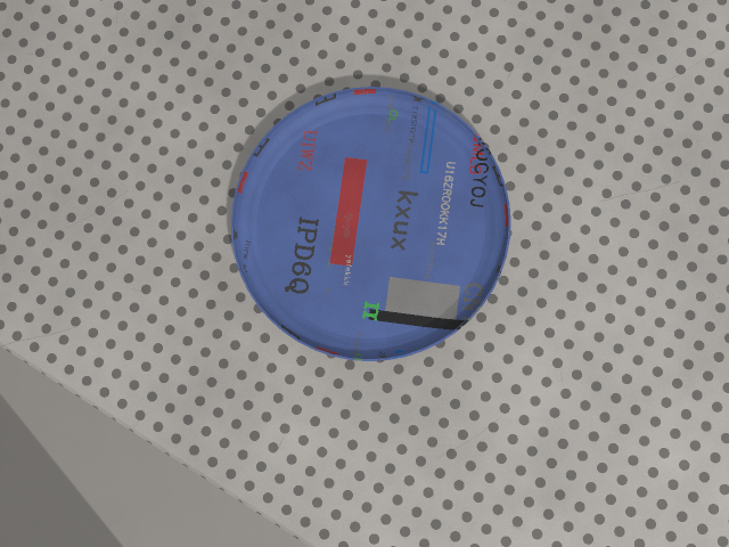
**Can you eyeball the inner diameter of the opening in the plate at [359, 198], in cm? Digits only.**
14.2

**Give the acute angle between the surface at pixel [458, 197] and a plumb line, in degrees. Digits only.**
90

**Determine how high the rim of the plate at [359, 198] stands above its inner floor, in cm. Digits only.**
0.8

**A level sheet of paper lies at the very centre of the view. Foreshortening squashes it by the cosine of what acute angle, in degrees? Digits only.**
10

